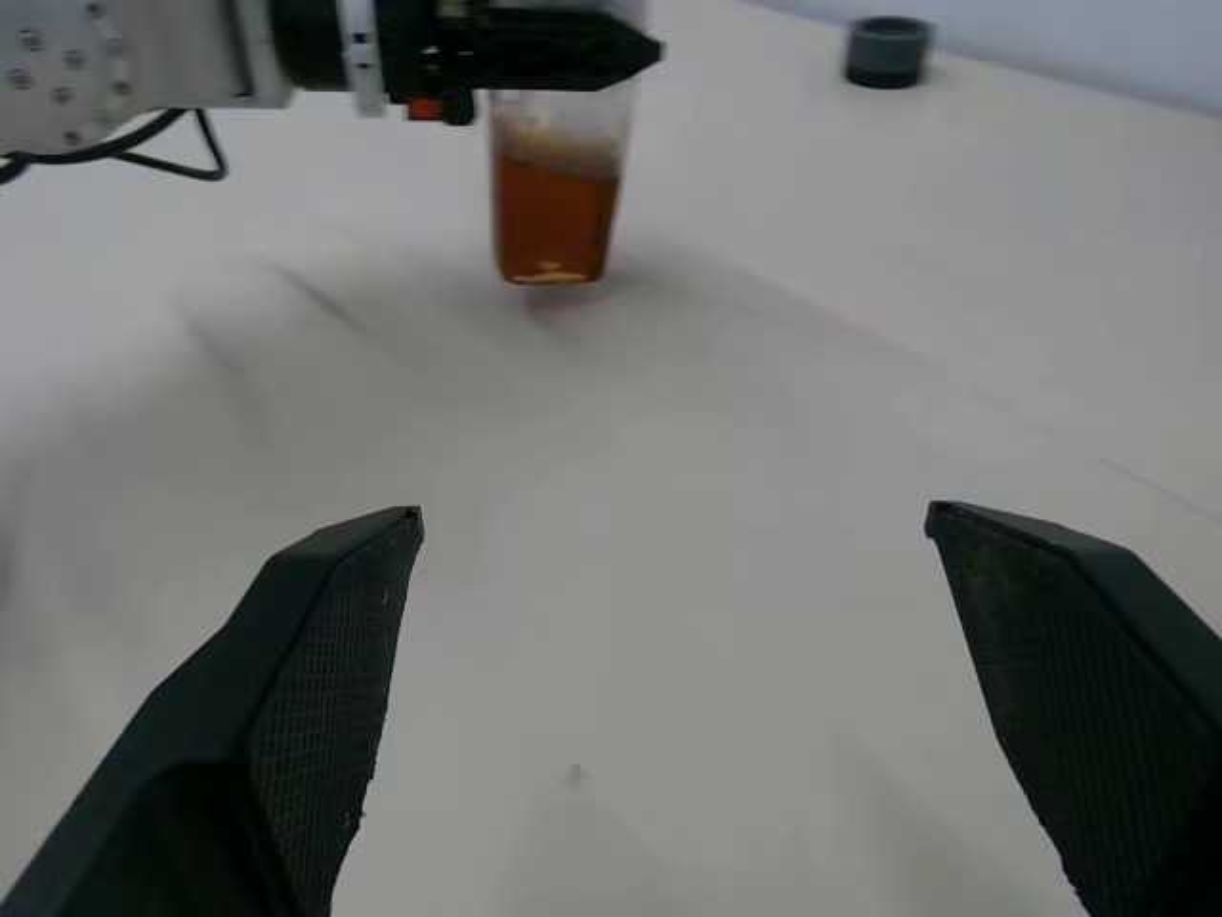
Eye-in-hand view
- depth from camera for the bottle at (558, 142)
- The bottle at (558, 142) sits 30.7 centimetres from the camera.
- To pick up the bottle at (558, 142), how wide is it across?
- The bottle at (558, 142) has a width of 5.5 centimetres.
